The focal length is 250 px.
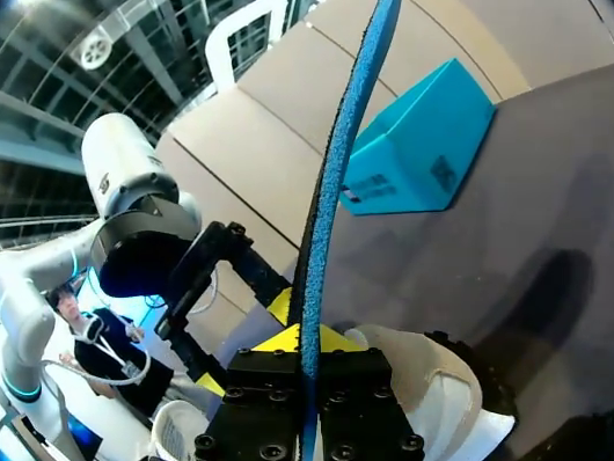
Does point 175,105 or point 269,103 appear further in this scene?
point 175,105

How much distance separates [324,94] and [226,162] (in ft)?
3.04

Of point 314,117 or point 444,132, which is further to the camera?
point 314,117

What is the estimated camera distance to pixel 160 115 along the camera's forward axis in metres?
4.86

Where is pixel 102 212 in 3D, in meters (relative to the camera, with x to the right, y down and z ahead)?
(-0.201, -0.019, 0.177)

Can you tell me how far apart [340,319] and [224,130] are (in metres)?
1.62

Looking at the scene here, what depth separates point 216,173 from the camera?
4.905 feet

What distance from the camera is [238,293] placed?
69.23 inches

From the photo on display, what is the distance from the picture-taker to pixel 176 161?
1468 millimetres

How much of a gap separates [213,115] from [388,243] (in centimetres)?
167.1

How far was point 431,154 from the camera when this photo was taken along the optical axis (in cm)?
30.6

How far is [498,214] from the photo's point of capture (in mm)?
216

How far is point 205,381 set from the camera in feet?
0.54

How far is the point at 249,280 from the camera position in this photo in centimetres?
17.6

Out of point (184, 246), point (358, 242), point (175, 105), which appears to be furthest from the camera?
point (175, 105)

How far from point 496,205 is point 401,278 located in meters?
0.16

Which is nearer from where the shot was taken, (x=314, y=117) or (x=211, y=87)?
(x=314, y=117)

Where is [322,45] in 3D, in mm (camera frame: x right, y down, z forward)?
(119, -1493, 1554)

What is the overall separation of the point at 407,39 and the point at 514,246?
2044 mm

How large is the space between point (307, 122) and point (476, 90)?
1595mm

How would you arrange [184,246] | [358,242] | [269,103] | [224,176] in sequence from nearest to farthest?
[184,246]
[358,242]
[224,176]
[269,103]

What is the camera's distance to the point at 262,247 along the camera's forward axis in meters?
1.61

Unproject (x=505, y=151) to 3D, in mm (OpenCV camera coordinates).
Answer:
(299, -123, 263)
